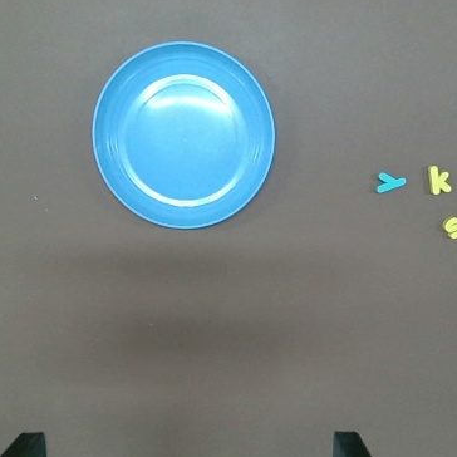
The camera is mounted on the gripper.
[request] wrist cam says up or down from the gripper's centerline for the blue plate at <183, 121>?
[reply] up
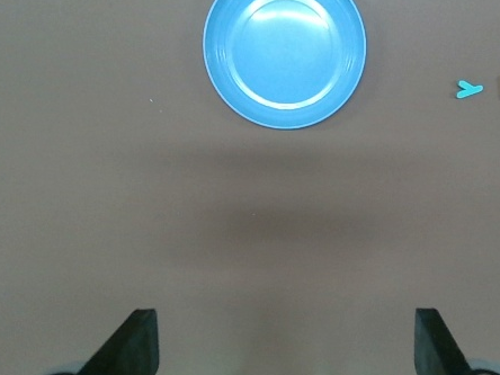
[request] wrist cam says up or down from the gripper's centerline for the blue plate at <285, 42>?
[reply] up
